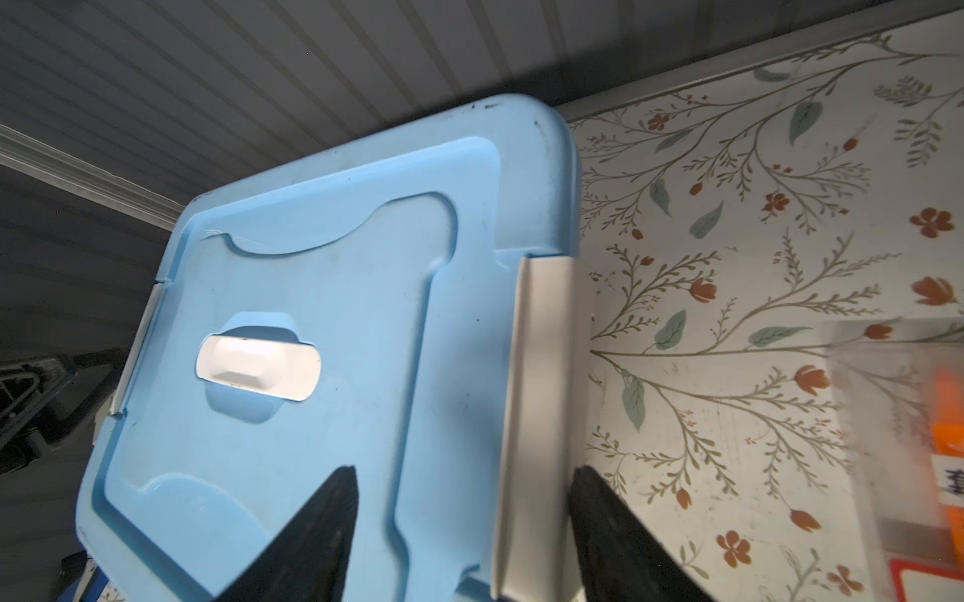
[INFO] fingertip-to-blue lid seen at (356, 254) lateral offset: Left: 49mm
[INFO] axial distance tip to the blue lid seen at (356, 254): 91mm
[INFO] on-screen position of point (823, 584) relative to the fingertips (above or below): Below
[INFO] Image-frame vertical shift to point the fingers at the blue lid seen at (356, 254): Up
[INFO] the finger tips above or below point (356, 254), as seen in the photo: Below
